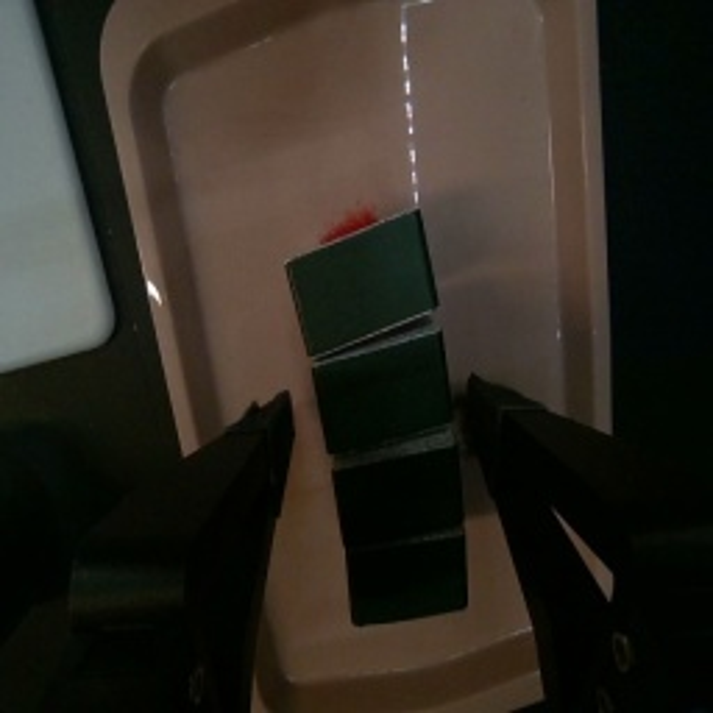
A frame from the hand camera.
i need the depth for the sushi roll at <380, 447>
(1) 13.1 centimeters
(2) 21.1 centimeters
(1) 13.1 centimeters
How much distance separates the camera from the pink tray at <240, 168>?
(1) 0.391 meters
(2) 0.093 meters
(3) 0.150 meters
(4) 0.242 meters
(3) 0.150 meters
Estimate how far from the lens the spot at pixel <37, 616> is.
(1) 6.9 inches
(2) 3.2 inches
(1) 6.9 inches
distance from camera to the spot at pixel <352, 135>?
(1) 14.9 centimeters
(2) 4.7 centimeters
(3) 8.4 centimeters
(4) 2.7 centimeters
(1) 14.9 centimeters
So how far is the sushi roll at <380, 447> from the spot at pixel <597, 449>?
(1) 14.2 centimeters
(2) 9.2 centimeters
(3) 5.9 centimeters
(3) 5.9 centimeters
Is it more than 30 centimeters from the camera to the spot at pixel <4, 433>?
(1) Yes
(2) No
(2) No
